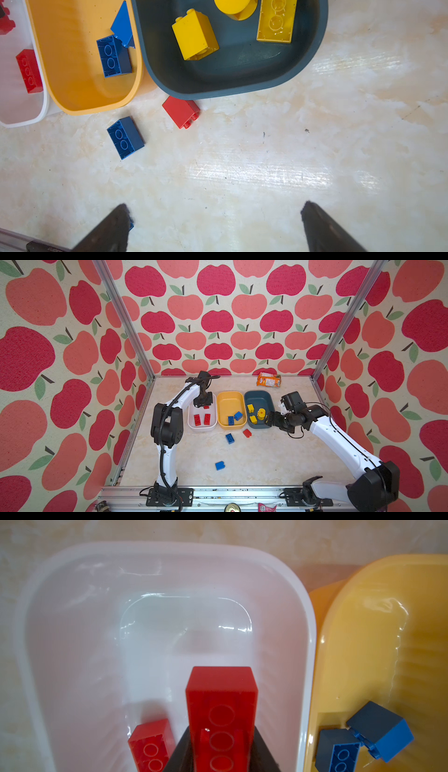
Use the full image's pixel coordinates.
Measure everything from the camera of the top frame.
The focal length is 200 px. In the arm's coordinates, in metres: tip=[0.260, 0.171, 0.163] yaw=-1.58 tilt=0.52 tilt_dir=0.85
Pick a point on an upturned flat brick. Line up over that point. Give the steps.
Upturned flat brick: pixel (277, 12)
Where the gripper would land: (265, 129)
Error right in the picture ~ 0.012 m
Error up in the picture ~ 0.112 m
Picture right, in the arm's axes = (cos(yaw), sin(yaw)) = (cos(-1.58), sin(-1.58)) = (-0.009, -1.000)
Picture up, in the arm's axes = (-sin(yaw), cos(yaw)) = (1.000, -0.009)
Move = error right * picture right + error up * picture up = 0.012 * (-0.009, -1.000) + 0.112 * (1.000, -0.009) = (0.112, -0.013) m
Target = tip + move = (0.260, 0.171) + (0.112, -0.013) = (0.372, 0.158) m
Length of the move = sqrt(0.112**2 + (-0.013)**2) = 0.113 m
Lined up to begin with (within 0.02 m)? 0.113 >= 0.02, so no
